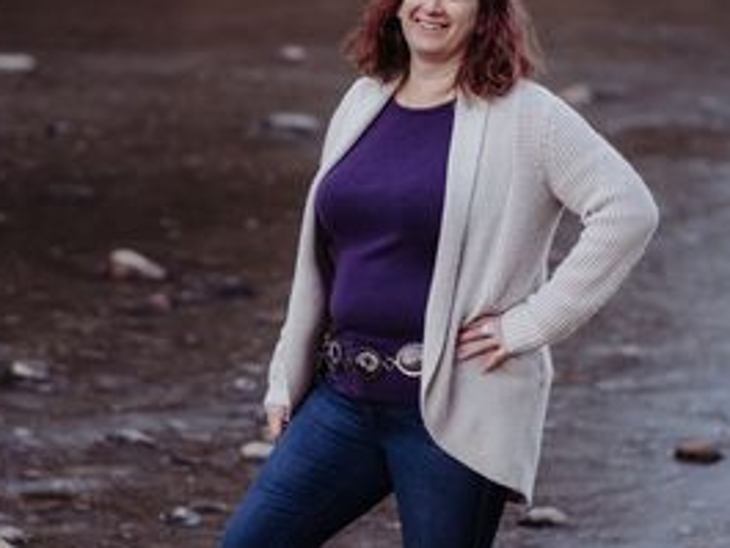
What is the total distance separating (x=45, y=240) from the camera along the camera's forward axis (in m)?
10.1

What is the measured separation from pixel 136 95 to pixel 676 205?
3018 millimetres

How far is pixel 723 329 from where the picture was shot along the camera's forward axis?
30.6 feet

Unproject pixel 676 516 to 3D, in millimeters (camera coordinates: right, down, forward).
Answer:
(838, 653, 7422)

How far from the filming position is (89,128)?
12171 mm

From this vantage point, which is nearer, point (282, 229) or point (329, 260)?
point (329, 260)

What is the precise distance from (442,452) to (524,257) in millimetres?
372

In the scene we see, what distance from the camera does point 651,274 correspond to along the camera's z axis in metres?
10.1

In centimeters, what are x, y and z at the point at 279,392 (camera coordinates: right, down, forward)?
(-16, 22, 503)

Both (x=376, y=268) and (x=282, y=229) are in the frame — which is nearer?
(x=376, y=268)

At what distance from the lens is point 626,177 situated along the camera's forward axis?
485 cm

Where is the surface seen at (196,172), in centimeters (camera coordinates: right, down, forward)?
(-69, -42, 1142)

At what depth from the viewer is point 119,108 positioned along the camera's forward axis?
12.6 meters

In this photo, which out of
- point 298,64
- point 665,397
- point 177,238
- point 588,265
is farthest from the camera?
point 298,64

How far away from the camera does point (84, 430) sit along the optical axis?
26.0 feet

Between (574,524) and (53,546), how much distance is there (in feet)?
4.55

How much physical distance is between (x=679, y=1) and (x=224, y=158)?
594 centimetres

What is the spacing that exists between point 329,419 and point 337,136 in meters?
0.51

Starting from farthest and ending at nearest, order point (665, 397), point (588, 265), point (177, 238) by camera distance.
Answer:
point (177, 238)
point (665, 397)
point (588, 265)

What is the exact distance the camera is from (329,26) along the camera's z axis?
15234 mm

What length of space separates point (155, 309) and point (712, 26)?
7487 mm

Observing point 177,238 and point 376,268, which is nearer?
point 376,268

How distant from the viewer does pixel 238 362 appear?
8693 mm
